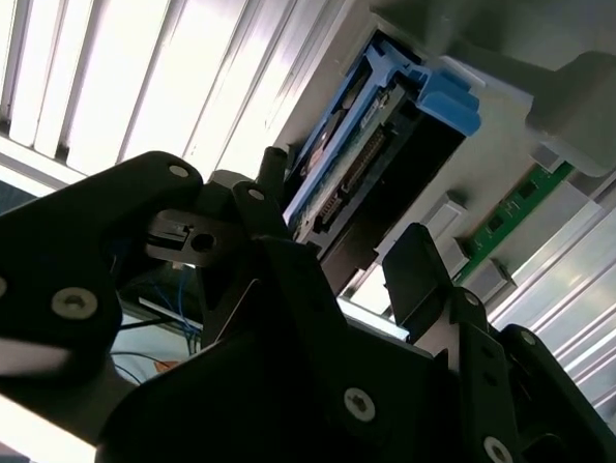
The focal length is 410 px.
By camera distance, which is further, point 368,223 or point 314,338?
point 368,223

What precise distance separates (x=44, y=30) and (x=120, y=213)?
9.33 inches

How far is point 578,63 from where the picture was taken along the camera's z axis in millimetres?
120

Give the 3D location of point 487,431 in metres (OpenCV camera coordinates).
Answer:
(0.032, 0.035, 0.071)

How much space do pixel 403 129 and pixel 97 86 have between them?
229mm

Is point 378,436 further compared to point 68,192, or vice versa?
point 68,192

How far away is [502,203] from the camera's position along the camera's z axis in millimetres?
278

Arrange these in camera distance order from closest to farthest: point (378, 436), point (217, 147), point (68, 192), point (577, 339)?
point (378, 436) → point (68, 192) → point (217, 147) → point (577, 339)

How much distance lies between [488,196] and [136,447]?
0.27 metres

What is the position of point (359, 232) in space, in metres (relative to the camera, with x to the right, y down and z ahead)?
(0.017, 0.000, 0.133)

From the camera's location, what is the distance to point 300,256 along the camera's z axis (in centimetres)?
9.2

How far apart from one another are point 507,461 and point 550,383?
0.146 ft

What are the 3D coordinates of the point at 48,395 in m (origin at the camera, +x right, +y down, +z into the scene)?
(-0.038, 0.024, 0.060)

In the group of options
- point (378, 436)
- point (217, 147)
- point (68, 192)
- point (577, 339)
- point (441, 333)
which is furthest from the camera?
point (577, 339)

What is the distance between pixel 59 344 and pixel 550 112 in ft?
0.45

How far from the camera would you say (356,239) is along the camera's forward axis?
134 millimetres

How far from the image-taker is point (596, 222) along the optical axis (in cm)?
29.5

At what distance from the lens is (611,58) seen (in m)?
0.11

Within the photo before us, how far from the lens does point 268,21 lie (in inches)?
9.43

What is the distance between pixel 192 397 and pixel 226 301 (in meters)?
0.04

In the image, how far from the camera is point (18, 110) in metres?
0.27

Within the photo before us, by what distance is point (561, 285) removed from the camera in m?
0.32

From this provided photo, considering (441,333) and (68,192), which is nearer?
(68,192)
